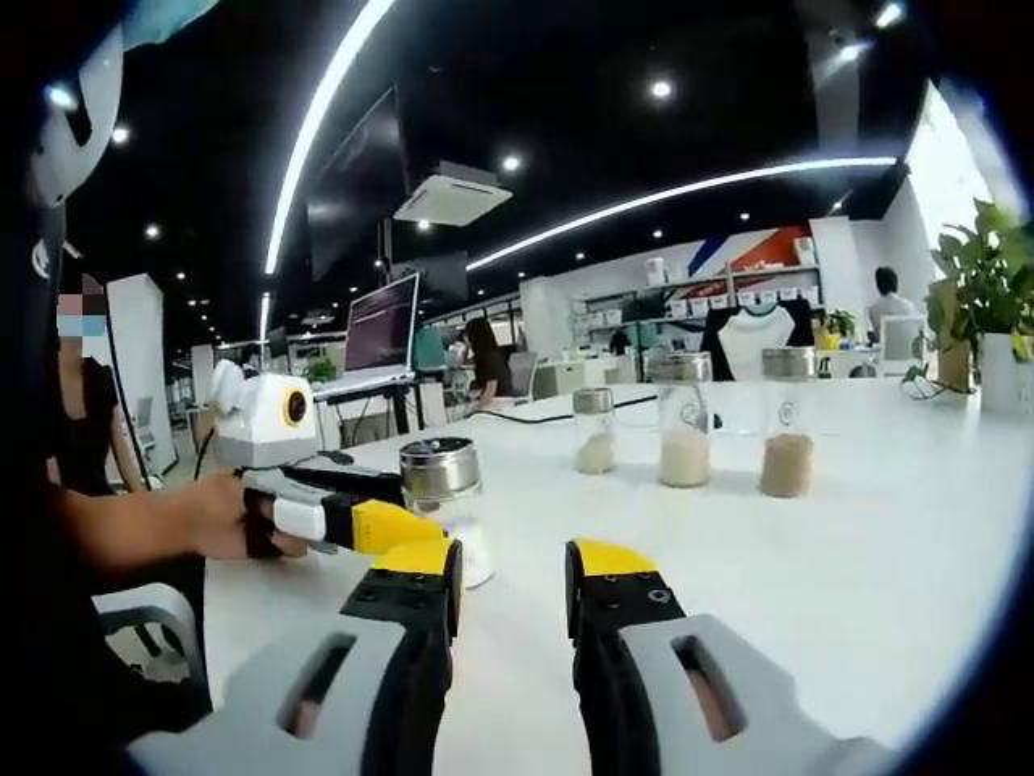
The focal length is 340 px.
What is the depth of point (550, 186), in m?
3.54
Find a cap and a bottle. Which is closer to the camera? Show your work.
Cap: at (440, 468), depth ≈ 17.3 cm
Bottle: at (590, 403), depth ≈ 35.4 cm
Depths: 17.3 < 35.4
Closer to the camera: cap
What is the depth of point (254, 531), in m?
0.18
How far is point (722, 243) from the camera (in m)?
4.20
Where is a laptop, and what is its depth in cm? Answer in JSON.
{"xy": [382, 316], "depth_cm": 84.5}
